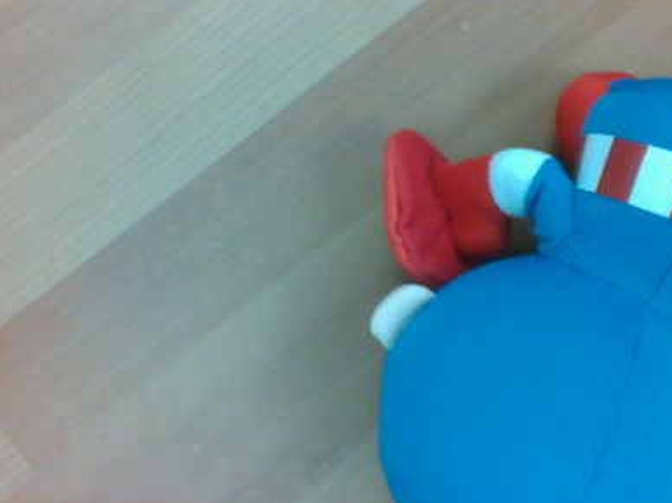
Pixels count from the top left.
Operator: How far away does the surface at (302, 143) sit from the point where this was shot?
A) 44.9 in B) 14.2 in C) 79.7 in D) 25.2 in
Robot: B) 14.2 in
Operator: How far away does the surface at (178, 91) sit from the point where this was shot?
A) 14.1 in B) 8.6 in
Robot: A) 14.1 in
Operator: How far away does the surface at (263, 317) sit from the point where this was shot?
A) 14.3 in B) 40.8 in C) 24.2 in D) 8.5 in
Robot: A) 14.3 in
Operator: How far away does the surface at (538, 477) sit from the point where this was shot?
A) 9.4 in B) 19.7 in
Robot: A) 9.4 in
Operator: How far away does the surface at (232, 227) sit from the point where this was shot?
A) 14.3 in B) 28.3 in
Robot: A) 14.3 in
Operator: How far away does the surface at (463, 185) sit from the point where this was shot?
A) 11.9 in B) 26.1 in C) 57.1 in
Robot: A) 11.9 in
